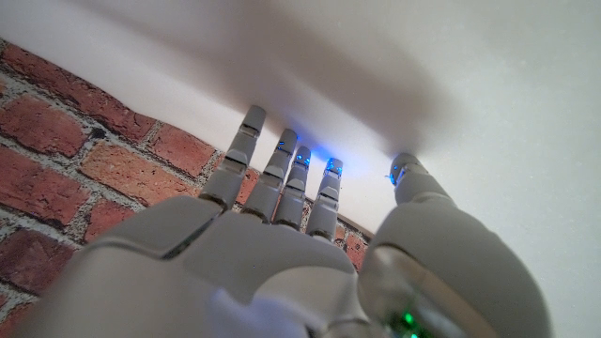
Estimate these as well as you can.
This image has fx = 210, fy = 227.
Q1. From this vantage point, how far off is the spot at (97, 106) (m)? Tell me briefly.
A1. The spot at (97, 106) sits 0.312 m from the camera.

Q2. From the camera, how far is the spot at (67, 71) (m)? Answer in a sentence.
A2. The spot at (67, 71) has a depth from the camera of 0.301 m.

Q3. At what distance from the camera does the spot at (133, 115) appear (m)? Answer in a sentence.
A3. The camera is separated from the spot at (133, 115) by 0.328 m.

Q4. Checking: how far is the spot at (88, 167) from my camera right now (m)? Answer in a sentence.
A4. The camera's distance to the spot at (88, 167) comes out to 0.298 m.

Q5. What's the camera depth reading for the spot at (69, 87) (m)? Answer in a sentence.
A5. The distance between the lens and the spot at (69, 87) is 0.302 m.

